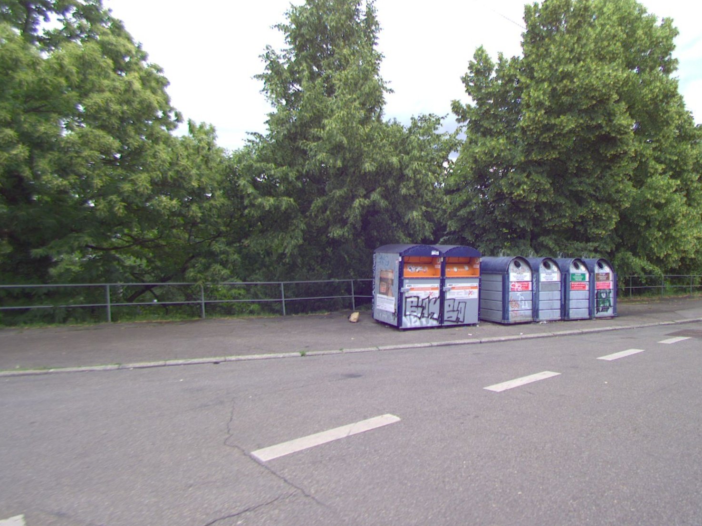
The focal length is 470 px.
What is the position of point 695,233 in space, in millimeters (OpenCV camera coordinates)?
(13406, -1105, 17387)

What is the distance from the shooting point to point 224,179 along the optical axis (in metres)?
12.9

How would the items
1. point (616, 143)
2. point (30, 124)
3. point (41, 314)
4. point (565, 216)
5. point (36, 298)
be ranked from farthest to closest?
1. point (565, 216)
2. point (616, 143)
3. point (36, 298)
4. point (41, 314)
5. point (30, 124)

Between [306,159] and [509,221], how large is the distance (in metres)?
9.28

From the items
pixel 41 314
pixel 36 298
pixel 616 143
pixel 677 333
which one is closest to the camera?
pixel 677 333

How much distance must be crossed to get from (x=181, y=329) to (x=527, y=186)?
11149mm

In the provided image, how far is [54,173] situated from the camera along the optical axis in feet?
29.9

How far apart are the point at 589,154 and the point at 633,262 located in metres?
4.57

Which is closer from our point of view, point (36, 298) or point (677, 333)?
point (677, 333)

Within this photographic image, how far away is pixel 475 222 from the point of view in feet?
56.2

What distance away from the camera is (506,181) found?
15413 millimetres

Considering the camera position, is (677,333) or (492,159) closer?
(677,333)

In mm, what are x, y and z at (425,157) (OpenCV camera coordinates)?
(1855, -2498, 11528)

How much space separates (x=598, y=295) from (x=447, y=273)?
4.89 meters

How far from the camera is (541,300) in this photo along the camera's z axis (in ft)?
39.4

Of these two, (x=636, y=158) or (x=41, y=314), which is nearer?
(x=41, y=314)

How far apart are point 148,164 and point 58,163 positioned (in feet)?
5.50

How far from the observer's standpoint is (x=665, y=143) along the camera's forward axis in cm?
1879

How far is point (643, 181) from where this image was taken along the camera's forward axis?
1891 cm

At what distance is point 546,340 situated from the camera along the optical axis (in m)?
9.94

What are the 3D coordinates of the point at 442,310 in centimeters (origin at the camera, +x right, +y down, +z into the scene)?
(217, 108, 1104)

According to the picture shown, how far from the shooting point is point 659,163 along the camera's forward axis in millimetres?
17891

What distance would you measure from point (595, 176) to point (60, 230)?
15.9m
